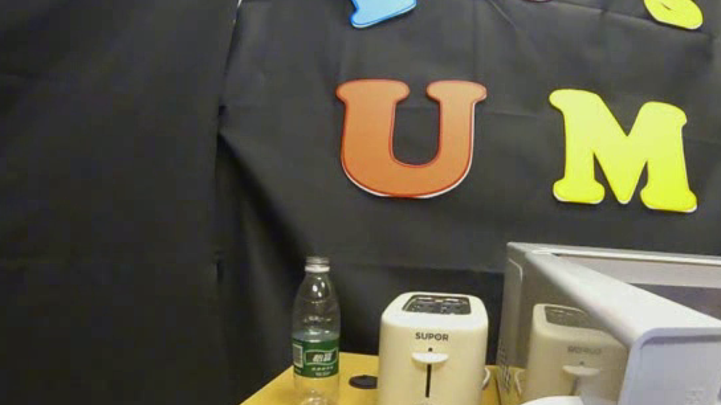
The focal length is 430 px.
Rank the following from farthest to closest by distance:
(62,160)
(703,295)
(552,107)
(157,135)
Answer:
(552,107) > (157,135) > (62,160) > (703,295)

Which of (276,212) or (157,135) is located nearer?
(157,135)

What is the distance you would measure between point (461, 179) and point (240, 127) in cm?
47.0

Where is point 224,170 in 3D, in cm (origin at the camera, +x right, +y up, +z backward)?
(-28.1, 8.4, -84.8)

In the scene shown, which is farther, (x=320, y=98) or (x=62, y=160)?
(x=320, y=98)

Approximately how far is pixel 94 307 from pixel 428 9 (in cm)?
96.5

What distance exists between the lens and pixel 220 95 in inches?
33.50

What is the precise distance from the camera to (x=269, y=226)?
84.2cm

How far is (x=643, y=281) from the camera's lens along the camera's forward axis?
0.338 metres

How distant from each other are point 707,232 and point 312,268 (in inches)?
32.17

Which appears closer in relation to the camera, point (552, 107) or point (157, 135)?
point (157, 135)

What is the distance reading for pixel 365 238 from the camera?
806mm

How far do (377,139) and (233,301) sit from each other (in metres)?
0.468

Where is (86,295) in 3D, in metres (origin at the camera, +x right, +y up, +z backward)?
(-0.457, -0.147, -0.579)

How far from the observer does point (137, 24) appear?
2.186ft

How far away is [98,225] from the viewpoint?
0.613 meters

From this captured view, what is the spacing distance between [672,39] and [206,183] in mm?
1147

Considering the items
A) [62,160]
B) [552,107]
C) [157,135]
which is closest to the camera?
[62,160]

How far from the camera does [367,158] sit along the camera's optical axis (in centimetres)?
84.1

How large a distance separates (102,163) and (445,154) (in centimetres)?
63.5

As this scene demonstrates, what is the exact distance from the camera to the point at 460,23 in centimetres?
88.0

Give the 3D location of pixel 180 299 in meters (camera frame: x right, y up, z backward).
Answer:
(-0.343, -0.193, -0.729)

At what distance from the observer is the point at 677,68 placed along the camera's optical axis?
76.8 cm
